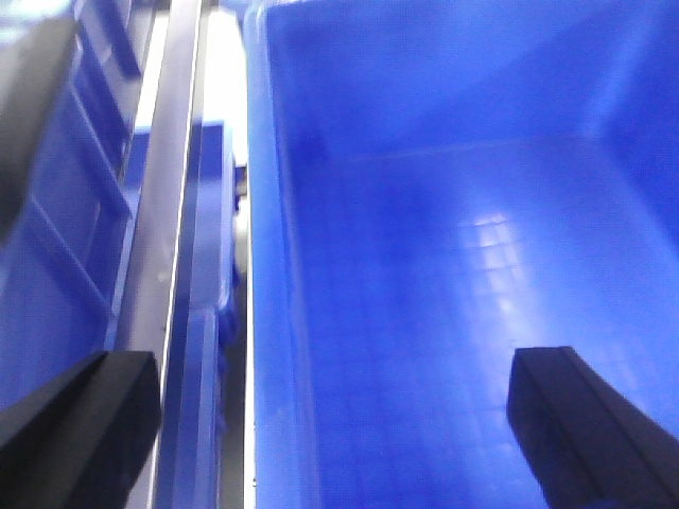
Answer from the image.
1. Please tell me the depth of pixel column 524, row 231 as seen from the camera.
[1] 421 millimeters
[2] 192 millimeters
[1]
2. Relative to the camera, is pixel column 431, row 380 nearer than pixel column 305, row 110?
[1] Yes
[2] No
[1]
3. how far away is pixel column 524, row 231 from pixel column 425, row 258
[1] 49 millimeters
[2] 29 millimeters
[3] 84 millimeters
[3]
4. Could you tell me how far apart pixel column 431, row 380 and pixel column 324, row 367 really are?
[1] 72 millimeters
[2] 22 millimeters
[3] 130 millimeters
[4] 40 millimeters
[1]
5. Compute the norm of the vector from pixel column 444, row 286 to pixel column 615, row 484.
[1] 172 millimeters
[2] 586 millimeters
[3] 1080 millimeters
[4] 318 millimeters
[4]
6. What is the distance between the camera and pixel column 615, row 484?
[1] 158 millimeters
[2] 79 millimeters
[2]
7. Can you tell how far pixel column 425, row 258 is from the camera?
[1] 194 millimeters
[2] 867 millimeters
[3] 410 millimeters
[3]
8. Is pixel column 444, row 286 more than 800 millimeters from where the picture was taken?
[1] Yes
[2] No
[2]
